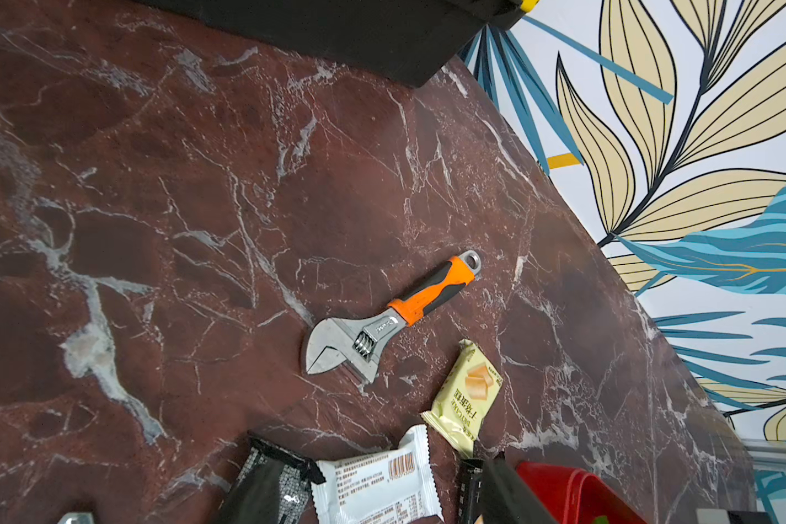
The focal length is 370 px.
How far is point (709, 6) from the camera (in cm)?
35.0
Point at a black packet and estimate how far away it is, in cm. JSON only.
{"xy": [470, 469], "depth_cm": 28.7}
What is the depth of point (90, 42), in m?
0.23
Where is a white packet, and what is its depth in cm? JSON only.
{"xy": [378, 492], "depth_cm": 23.9}
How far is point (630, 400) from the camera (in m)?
0.48
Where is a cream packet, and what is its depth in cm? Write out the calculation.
Position in the image: (466, 396)
Edges: (445, 437), (487, 360)
Span in pixels = √((487 − 445)² + (437 − 360)²) = 88 px
Real span ≈ 7.2 cm
Distance from the camera = focal length × real span ÷ span in pixels = 370 × 7.2 ÷ 88 = 30.3 cm
